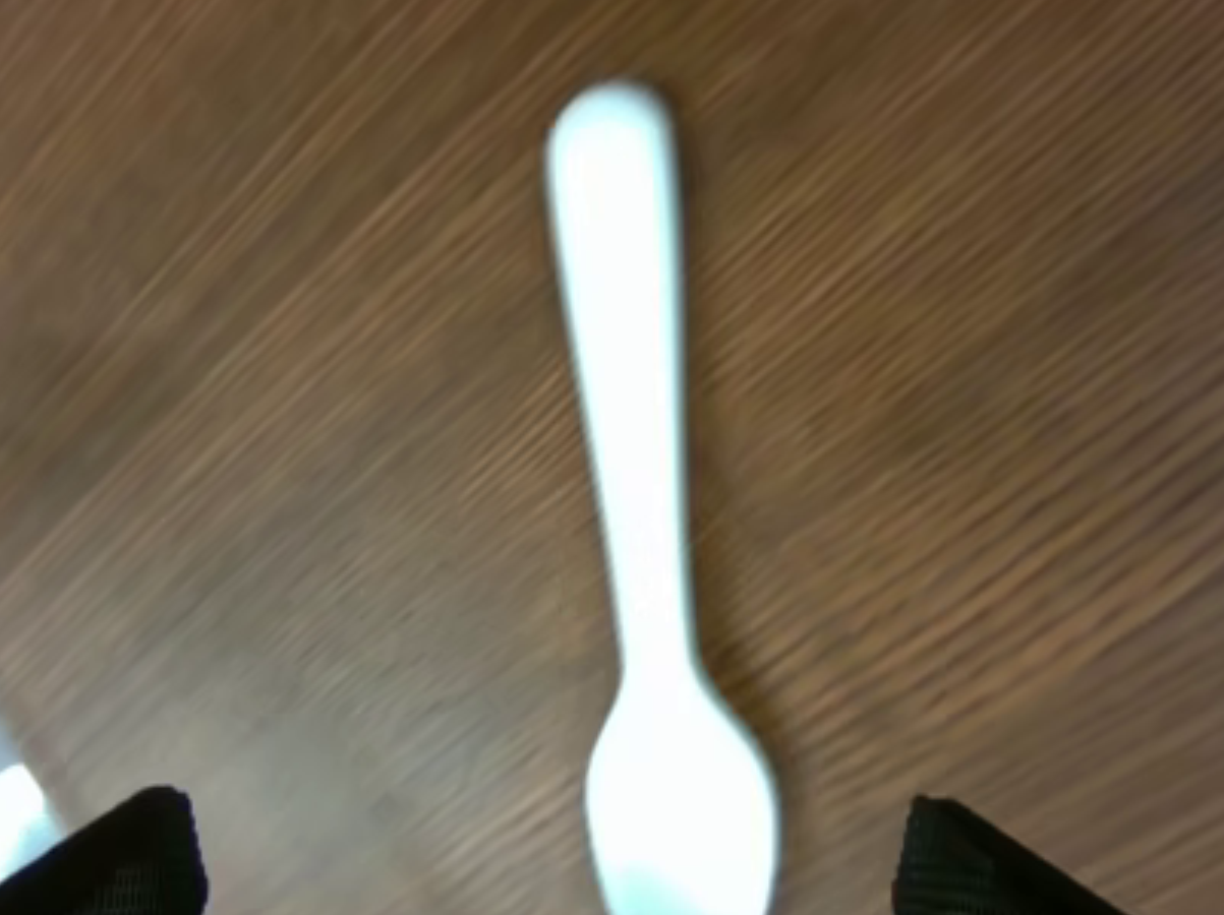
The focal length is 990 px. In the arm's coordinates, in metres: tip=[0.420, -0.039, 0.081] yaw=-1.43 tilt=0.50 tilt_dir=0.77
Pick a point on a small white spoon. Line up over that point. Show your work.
Small white spoon: pixel (682, 803)
Spot straight below the gripper: (697, 658)
Offset right in the image ≈ -0.003 m
Offset up in the image ≈ -0.027 m
Image right, in the arm's axes = (cos(yaw), sin(yaw)) = (cos(-1.43), sin(-1.43)) = (0.140, -0.990)
Image up, in the arm's axes = (-sin(yaw), cos(yaw)) = (0.990, 0.140)
Move = offset right × image right + offset up × image up = -0.003 × (0.140, -0.990) + (-0.027) × (0.990, 0.140) = (-0.027, -0.001) m
New position = tip + move = (0.420, -0.039) + (-0.027, -0.001) = (0.393, -0.040) m
Distance to move = √((-0.027)² + (-0.001)²) = 0.027 m
Lined up before moving (within 0.02 m)? 0.027 ≥ 0.02, so no
